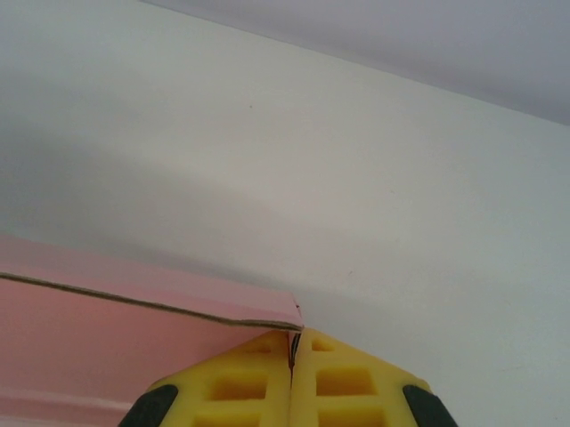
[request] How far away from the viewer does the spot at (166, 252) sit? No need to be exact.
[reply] Maybe 23 centimetres.
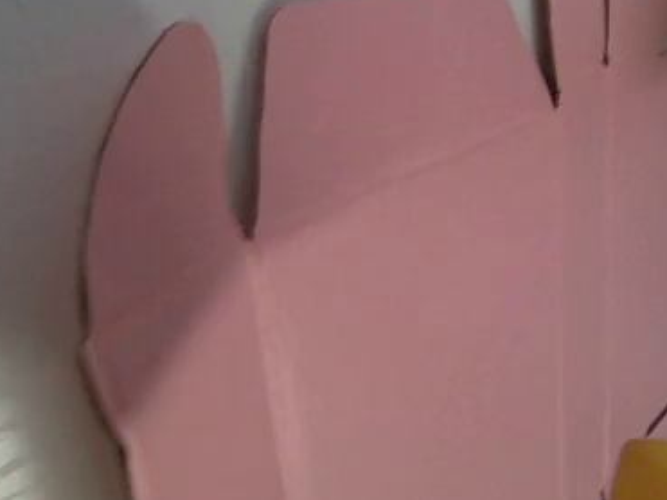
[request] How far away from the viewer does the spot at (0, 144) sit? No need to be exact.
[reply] Maybe 9 centimetres.
